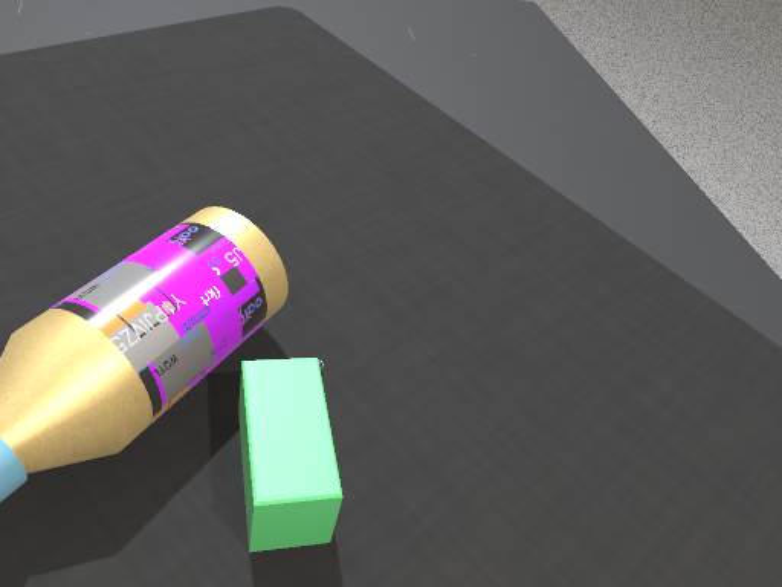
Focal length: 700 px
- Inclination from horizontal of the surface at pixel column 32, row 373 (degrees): 30
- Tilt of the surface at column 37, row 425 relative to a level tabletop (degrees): 49
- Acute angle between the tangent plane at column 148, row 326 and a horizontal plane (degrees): 31
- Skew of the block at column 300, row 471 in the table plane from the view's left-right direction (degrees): 78
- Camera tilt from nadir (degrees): 46
